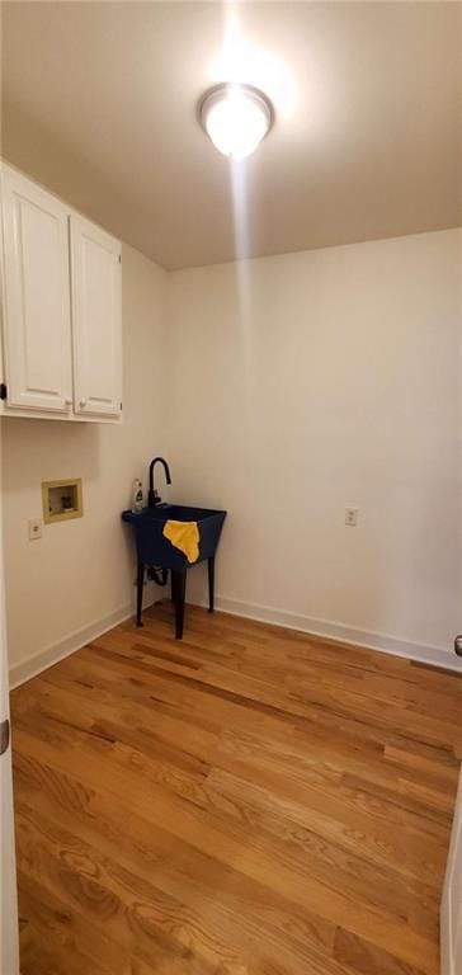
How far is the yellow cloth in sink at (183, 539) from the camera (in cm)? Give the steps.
Opposite edges: (190, 521), (190, 564)
True size ≈ 26.1 cm
Size in the image = 564 - 521 = 43 px
Focal length ≈ 380 px
Distance from the camera = focal length · true size / size in the image = 380 · 26.1 / 43 = 230.7 cm
